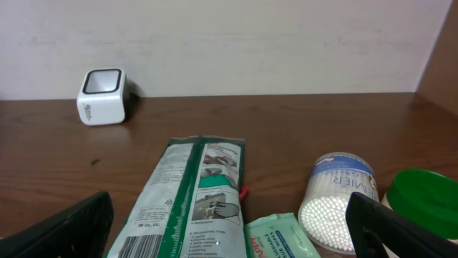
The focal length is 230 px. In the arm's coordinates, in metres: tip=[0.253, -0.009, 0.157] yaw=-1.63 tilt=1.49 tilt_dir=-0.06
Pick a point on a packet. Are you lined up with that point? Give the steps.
Packet: pixel (183, 224)
Spot straight below the gripper: below the picture
Error right in the picture ~ -0.048 m
Error up in the picture ~ 0.087 m
Picture right, in the arm's axes = (cos(yaw), sin(yaw)) = (cos(-1.63), sin(-1.63)) = (-0.059, -0.998)
Picture up, in the arm's axes = (-sin(yaw), cos(yaw)) = (0.998, -0.059)
Move = error right * picture right + error up * picture up = -0.048 * (-0.059, -0.998) + 0.087 * (0.998, -0.059) = (0.090, 0.043) m
New position = tip + move = (0.253, -0.009) + (0.090, 0.043) = (0.343, 0.034) m
Distance to move = sqrt(0.090**2 + 0.043**2) = 0.100 m
Lined up (within 0.02 m)? 0.100 >= 0.02, so no
